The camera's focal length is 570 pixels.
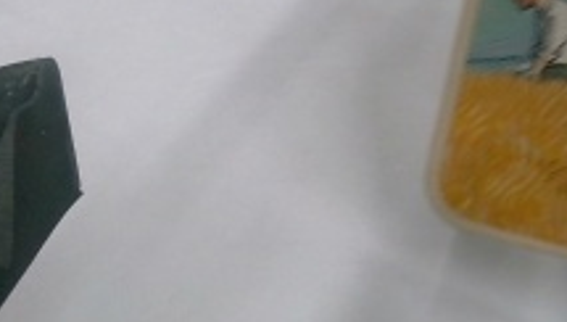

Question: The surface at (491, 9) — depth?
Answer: 212 mm

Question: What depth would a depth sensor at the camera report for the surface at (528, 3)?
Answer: 207 mm

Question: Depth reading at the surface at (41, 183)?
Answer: 84 mm

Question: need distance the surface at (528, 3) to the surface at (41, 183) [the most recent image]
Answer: 188 mm

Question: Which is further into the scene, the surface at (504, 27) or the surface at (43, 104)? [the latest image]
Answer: The surface at (504, 27)

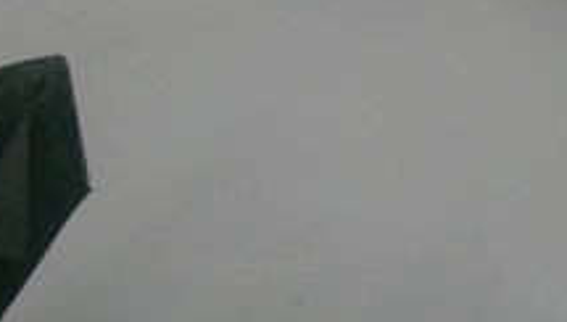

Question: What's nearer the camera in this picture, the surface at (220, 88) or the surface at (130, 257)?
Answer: The surface at (130, 257)

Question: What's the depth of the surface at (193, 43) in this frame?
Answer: 353 mm

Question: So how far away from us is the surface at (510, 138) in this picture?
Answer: 301 mm

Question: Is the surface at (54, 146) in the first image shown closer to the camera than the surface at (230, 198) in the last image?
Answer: Yes

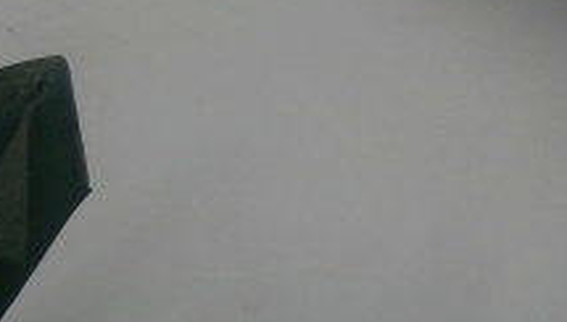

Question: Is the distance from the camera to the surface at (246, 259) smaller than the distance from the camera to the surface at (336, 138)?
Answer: Yes

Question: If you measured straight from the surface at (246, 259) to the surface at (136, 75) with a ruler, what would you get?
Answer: 135 mm

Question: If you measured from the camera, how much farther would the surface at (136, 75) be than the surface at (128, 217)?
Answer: 65 mm

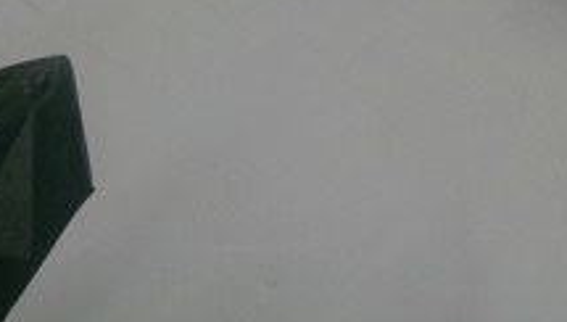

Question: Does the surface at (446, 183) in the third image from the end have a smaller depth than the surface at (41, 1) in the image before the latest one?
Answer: Yes

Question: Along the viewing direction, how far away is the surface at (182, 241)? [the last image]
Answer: 244 mm

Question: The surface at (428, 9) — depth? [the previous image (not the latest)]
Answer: 400 mm

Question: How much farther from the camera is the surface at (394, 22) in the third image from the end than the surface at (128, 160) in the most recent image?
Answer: 104 mm

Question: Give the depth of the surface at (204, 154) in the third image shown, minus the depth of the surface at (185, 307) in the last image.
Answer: 57 mm

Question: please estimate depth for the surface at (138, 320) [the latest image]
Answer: 219 mm

